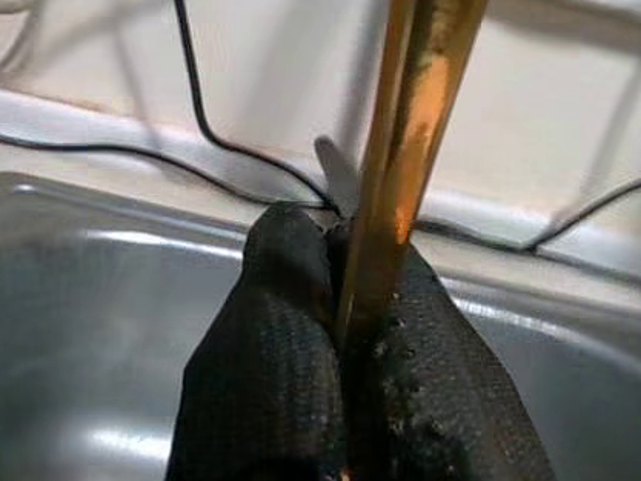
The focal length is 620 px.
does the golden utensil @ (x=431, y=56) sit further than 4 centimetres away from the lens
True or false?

true

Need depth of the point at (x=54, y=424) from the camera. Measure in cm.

42.7 centimetres, roughly.

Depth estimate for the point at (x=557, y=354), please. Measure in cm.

44.6 centimetres from the camera.

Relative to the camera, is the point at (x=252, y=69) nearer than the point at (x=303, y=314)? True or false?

false

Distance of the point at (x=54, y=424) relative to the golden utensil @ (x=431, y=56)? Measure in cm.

About 44.4 centimetres.

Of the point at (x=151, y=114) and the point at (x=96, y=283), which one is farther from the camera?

Looks like the point at (x=151, y=114).

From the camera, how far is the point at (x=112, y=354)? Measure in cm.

43.1 centimetres, roughly.

